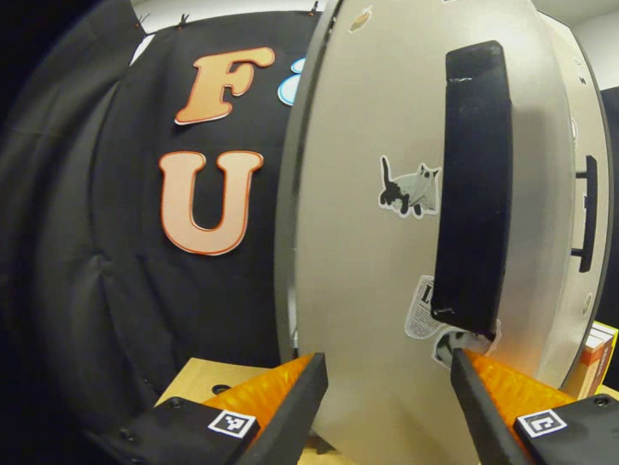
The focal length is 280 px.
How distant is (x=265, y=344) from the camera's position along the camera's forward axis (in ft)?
2.635

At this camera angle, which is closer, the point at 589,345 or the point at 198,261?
the point at 589,345

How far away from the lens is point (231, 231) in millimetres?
754

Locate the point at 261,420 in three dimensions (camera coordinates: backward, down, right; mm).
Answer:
(-78, 76, -24)

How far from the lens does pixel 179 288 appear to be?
0.779m

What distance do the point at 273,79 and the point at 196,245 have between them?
0.600 m

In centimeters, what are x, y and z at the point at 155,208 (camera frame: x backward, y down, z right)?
(-74.7, -8.0, -48.5)

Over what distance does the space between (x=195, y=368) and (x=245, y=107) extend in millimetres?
885

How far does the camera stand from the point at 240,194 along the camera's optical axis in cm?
74.0

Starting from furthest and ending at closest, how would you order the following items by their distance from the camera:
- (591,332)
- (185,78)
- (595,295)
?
(185,78) > (591,332) > (595,295)

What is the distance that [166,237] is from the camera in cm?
75.7

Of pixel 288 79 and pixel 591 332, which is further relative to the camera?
pixel 288 79

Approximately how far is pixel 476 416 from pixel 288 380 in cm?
8.5

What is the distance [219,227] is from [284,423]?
723 millimetres

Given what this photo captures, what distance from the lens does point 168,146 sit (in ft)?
2.385

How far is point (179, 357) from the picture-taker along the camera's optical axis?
0.813 meters

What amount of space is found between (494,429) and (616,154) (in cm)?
135.4

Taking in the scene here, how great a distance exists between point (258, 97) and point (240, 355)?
2.958ft

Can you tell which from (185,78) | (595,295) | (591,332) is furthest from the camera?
(185,78)

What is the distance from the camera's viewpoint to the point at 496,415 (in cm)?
5.7

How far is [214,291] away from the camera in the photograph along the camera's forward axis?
78.0cm

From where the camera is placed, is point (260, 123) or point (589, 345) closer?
point (589, 345)

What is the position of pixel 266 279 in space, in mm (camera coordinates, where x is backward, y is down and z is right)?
(-775, 152, -128)
